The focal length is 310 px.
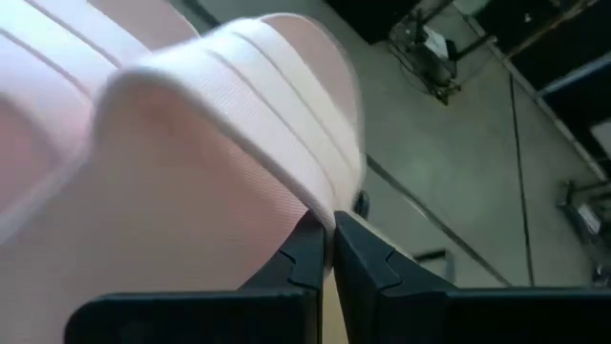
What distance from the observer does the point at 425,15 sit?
2757 millimetres

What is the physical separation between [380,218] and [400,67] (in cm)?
142.4

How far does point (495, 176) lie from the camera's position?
2716 millimetres

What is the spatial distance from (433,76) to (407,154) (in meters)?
1.039

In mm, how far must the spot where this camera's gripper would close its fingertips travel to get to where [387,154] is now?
1951

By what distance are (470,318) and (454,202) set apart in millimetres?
2410

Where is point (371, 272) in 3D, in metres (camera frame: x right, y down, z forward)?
(0.014, 0.021, 0.066)

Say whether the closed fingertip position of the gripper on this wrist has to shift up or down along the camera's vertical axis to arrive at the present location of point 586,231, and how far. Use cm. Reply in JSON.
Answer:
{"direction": "down", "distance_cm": 59.1}

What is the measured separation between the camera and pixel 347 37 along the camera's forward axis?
2.281 meters

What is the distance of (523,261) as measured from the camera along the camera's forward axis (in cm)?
241.5

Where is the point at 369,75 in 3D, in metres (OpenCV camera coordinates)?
(0.469, -0.699, 2.236)

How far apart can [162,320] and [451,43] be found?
3548mm

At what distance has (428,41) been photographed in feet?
8.988

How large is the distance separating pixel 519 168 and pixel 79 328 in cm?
366.9

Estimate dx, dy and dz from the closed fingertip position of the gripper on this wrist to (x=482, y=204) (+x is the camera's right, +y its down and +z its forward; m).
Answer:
(1.370, 0.222, 2.288)

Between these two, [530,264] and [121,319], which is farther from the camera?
[530,264]

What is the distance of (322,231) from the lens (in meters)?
0.087

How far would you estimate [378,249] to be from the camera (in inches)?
2.96

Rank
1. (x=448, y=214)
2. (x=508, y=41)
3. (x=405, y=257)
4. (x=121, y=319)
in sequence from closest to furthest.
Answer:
1. (x=121, y=319)
2. (x=405, y=257)
3. (x=448, y=214)
4. (x=508, y=41)

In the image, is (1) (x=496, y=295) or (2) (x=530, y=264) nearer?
(1) (x=496, y=295)

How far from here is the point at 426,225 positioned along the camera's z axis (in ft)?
6.330

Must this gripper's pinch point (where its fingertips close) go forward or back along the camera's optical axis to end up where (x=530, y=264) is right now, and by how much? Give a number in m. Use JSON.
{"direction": "forward", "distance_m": 2.300}

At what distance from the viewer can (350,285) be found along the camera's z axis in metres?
0.080

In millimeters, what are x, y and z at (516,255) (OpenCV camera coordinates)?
(1644, 639, 2384)

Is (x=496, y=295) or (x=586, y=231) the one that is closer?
(x=496, y=295)

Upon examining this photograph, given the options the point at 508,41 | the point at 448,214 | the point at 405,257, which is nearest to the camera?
the point at 405,257

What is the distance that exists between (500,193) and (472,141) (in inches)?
19.71
